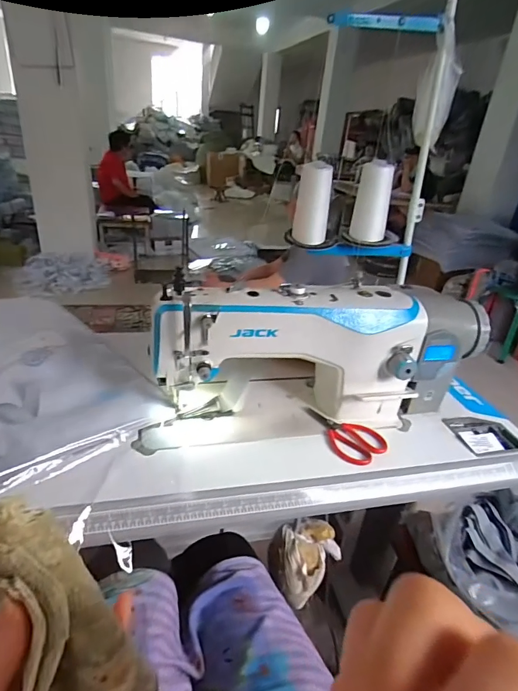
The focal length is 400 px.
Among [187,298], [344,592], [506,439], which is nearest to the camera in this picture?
[187,298]

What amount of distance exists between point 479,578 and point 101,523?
656 millimetres

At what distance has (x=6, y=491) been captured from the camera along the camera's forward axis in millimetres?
520

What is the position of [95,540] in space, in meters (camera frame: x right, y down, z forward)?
(-0.208, 0.247, 0.513)

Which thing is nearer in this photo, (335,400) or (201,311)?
(201,311)

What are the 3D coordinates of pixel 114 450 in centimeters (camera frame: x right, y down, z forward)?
(-22.3, 16.2, 62.4)

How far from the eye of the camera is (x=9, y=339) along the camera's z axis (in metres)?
0.86

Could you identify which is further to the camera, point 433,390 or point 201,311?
point 433,390

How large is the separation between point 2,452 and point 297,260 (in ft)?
5.39

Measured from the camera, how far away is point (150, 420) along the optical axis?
0.68m

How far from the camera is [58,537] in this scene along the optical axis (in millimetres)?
221

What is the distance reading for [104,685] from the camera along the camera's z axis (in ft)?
0.68

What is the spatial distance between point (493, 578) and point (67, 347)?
0.91 meters

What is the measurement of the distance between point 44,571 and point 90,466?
0.41 m

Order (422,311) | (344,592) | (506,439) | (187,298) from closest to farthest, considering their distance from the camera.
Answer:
(187,298), (422,311), (506,439), (344,592)

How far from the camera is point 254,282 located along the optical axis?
1962 mm

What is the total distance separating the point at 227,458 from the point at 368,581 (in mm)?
820

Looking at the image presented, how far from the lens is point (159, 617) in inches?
21.03

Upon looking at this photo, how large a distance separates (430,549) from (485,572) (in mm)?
117

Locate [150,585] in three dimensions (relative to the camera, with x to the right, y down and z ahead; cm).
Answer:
(-14.9, 33.1, 55.7)

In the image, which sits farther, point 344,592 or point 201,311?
point 344,592

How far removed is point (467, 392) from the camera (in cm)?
86.3

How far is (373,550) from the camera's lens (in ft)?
3.82
